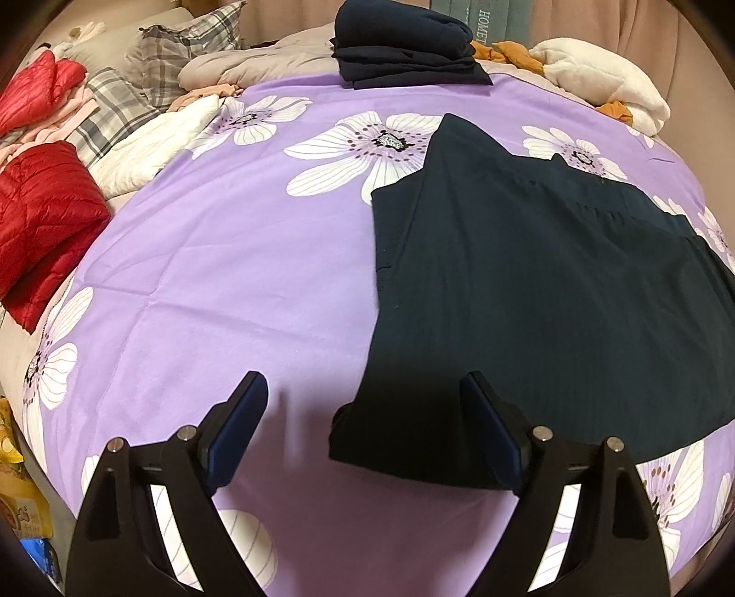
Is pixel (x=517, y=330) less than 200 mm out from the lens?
Yes
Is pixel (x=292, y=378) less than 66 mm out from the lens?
No
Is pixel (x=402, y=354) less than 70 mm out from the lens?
No
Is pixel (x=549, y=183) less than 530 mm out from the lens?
Yes
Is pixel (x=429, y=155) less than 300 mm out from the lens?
Yes
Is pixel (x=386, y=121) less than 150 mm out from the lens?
No
